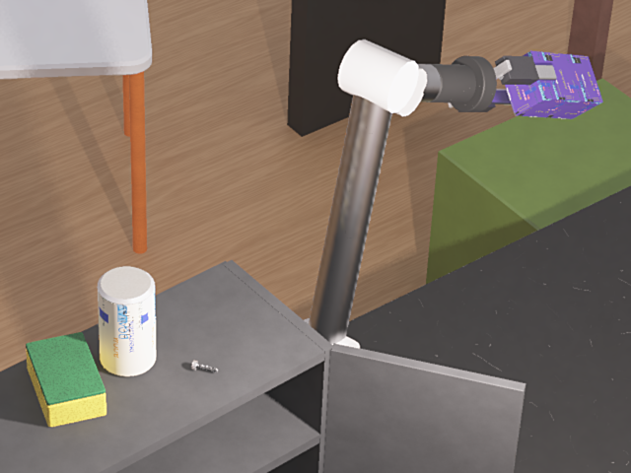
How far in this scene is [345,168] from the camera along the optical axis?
2.662 meters

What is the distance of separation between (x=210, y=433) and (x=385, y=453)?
0.219 m

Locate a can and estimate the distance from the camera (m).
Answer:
(126, 321), 2.448 m

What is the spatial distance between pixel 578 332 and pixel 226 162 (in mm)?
1482

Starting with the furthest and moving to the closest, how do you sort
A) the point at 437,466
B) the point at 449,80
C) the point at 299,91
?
1. the point at 299,91
2. the point at 449,80
3. the point at 437,466

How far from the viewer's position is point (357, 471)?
2.677 metres

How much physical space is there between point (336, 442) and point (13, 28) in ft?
5.038

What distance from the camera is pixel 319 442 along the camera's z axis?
2.656m

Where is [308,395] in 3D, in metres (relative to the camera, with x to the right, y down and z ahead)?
(-0.009, 0.198, 2.632)

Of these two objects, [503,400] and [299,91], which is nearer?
[503,400]

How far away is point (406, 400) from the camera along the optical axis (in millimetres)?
2577

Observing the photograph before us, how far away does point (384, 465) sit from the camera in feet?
8.720

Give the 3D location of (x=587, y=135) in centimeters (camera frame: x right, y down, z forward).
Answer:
(49.3, -18.3, 384.1)

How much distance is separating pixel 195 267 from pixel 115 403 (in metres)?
1.654

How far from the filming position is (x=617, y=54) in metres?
4.737

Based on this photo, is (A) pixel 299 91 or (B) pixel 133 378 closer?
(B) pixel 133 378

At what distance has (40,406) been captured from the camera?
2466 millimetres

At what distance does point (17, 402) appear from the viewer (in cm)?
246.9
